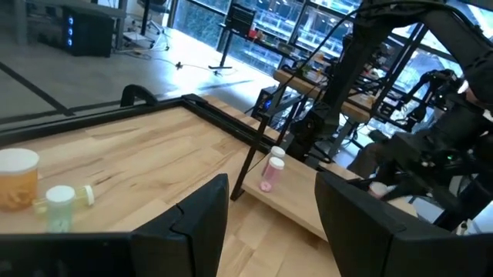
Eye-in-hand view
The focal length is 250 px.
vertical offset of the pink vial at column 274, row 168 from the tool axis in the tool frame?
down 13.2cm
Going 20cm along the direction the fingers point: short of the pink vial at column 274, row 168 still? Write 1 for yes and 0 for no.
1
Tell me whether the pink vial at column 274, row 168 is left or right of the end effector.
right
